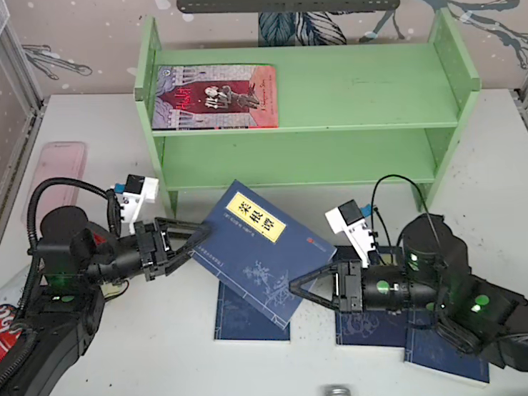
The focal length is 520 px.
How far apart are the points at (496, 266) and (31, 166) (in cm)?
95.3
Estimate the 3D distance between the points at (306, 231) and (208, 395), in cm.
31.9
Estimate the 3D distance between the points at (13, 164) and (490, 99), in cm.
110.9
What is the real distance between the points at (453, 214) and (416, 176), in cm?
16.0
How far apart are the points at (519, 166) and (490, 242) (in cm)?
20.8
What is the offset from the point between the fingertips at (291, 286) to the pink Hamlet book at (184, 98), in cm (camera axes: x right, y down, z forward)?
-16.3, -26.9, 12.7
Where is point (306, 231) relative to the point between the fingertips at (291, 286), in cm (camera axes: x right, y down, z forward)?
2.3, -7.3, 1.6
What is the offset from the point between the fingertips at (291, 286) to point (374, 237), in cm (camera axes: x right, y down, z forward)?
11.1, -7.0, -1.2
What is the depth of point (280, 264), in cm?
72.6
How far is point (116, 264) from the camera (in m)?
0.691
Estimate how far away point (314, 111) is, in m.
0.824
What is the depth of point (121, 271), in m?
0.694
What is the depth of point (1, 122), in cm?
114.2
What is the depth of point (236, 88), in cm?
85.1
